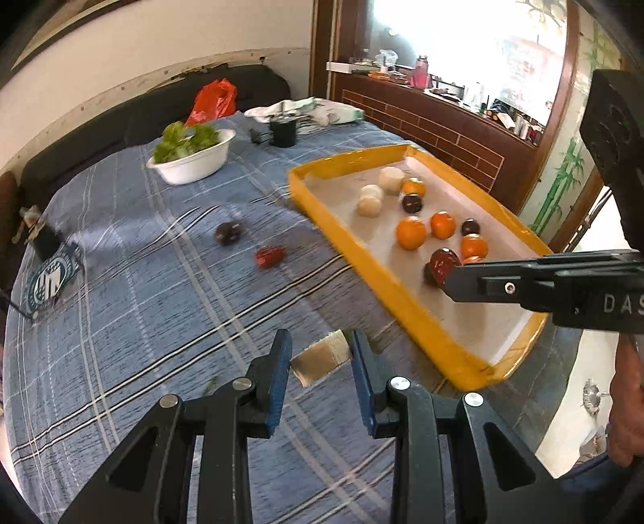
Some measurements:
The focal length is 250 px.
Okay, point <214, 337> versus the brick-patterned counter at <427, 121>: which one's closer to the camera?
Point <214, 337>.
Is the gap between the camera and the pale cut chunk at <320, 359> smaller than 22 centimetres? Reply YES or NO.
YES.
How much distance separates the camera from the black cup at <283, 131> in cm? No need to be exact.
Roughly 41 centimetres.
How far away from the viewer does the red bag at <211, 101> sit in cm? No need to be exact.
Roughly 81 centimetres.
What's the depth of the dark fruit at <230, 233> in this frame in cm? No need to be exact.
Roughly 25 centimetres.
